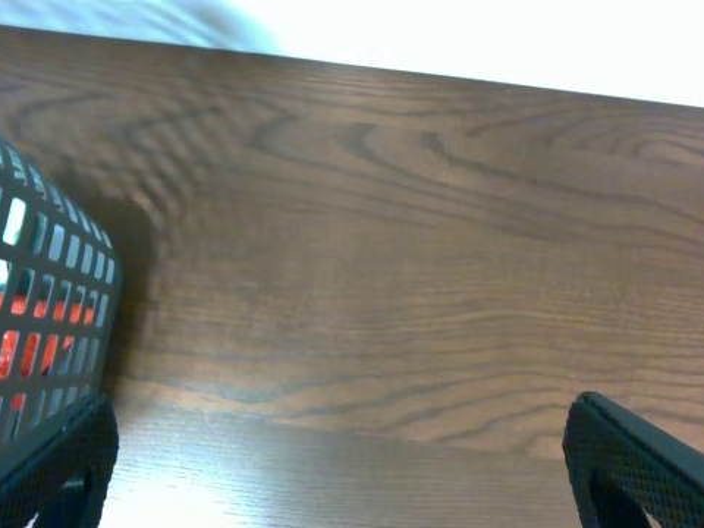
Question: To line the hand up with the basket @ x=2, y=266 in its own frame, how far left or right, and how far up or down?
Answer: left 18.2cm, down 3.5cm

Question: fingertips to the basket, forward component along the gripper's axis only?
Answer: 15.3cm

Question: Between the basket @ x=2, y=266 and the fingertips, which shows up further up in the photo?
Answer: the basket @ x=2, y=266

